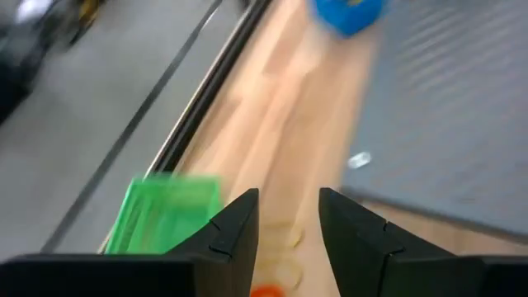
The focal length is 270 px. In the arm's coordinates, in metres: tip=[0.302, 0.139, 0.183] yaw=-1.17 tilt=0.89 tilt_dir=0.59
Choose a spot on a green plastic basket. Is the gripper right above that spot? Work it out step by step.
Green plastic basket: pixel (165, 212)
Where the gripper would land: (320, 261)
Error right in the picture ≈ -0.188 m
Error up in the picture ≈ 0.063 m
Picture right, in the arm's axes = (cos(yaw), sin(yaw)) = (cos(-1.17), sin(-1.17)) = (0.390, -0.921)
Picture up, in the arm's axes = (-sin(yaw), cos(yaw)) = (0.921, 0.390)
Move = error right × picture right + error up × picture up = -0.188 × (0.390, -0.921) + 0.063 × (0.921, 0.390) = (-0.015, 0.198) m
Target = tip + move = (0.302, 0.139) + (-0.015, 0.198) = (0.287, 0.337) m
Length of the move = √((-0.015)² + 0.198²) = 0.199 m
Lined up (within 0.02 m)? 0.199 ≥ 0.02, so no
